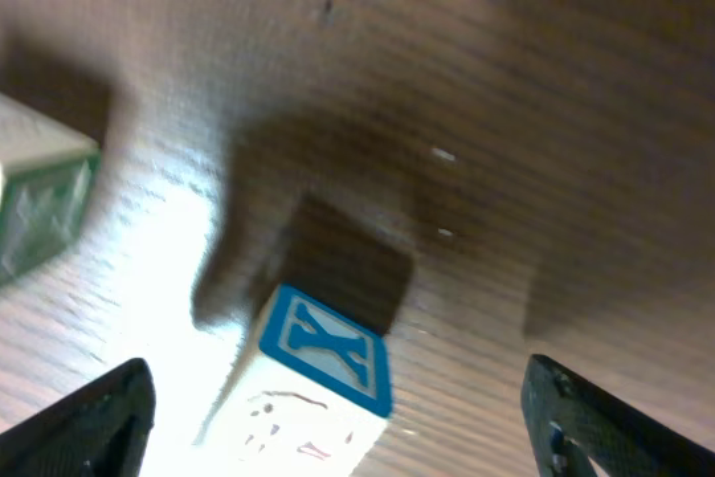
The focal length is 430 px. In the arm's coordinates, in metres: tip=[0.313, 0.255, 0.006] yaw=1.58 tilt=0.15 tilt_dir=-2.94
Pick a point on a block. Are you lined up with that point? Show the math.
Block: at (3, 164)
Going straight down, the gripper lands at: (328, 394)
Offset right in the picture ≈ -0.055 m
Offset up in the picture ≈ 0.052 m
Picture right, in the arm's axes = (cos(yaw), sin(yaw)) = (cos(1.58), sin(1.58)) = (-0.009, 1.000)
Picture up, in the arm's axes = (-sin(yaw), cos(yaw)) = (-1.000, -0.009)
Move = offset right × picture right + offset up × picture up = -0.055 × (-0.009, 1.000) + 0.052 × (-1.000, -0.009) = (-0.052, -0.055) m
New position = tip + move = (0.313, 0.255) + (-0.052, -0.055) = (0.261, 0.200) m
Length of the move = √((-0.052)² + (-0.055)²) = 0.076 m
Lined up (within 0.02 m)? 0.076 ≥ 0.02, so no
